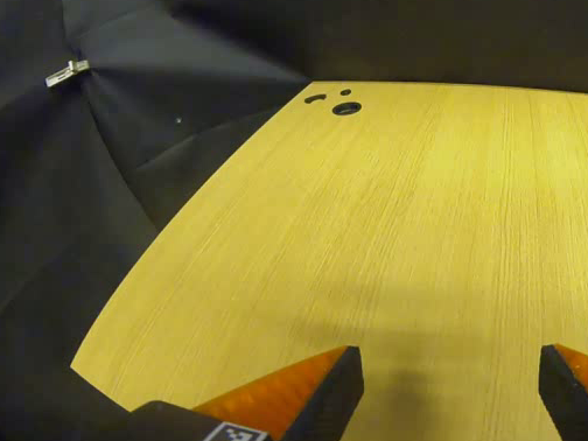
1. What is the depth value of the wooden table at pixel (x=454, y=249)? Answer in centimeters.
About 36.0 centimeters from the camera.
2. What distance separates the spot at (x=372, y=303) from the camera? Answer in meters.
About 0.341 meters from the camera.
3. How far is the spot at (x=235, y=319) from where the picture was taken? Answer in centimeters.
Approximately 37.0 centimeters.
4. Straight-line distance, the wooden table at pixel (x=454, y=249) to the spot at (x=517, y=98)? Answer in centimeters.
Around 43.4 centimeters.
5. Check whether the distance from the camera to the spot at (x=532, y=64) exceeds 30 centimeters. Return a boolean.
True
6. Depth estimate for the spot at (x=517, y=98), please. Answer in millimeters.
It's roughly 567 millimeters from the lens.
